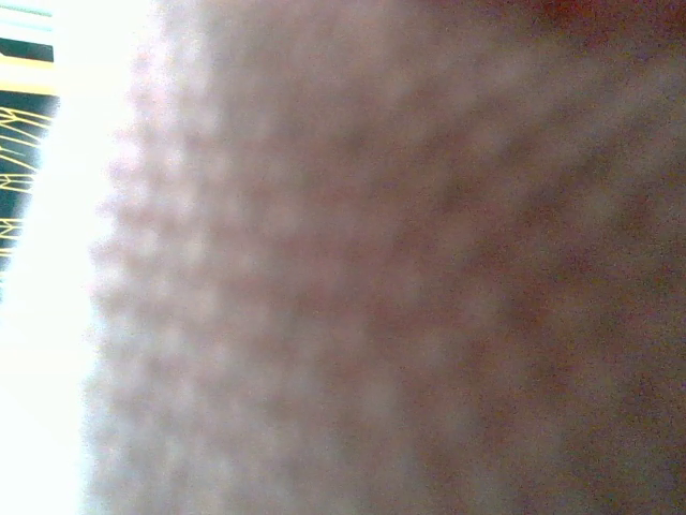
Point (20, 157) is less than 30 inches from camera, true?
Yes.

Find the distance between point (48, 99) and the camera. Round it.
About 22 inches.

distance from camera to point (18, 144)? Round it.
About 21 inches.

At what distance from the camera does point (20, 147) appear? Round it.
About 21 inches.

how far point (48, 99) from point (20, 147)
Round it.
About 3 inches.

